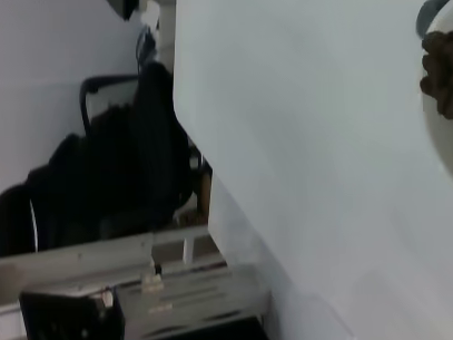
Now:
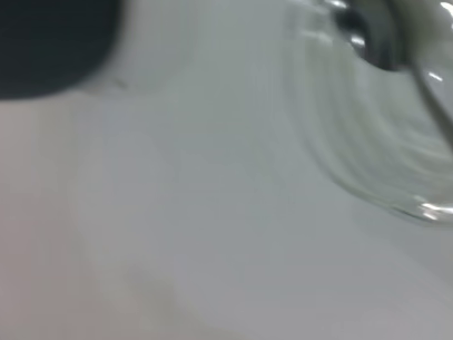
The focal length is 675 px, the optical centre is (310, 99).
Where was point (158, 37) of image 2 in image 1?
out of view
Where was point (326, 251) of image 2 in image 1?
out of view
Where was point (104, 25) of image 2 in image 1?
out of view
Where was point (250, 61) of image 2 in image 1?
out of view
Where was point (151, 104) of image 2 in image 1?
out of view
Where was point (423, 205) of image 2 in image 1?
out of view
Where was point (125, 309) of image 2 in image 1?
out of view
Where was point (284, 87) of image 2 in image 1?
out of view
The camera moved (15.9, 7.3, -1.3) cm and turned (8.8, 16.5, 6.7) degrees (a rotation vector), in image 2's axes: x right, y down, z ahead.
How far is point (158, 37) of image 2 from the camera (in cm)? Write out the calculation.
Match in image 1: out of view, so can't triangulate
Depth ≈ 27.1 cm
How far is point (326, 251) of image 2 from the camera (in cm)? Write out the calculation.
Match in image 1: out of view, so can't triangulate
Depth ≈ 21.4 cm
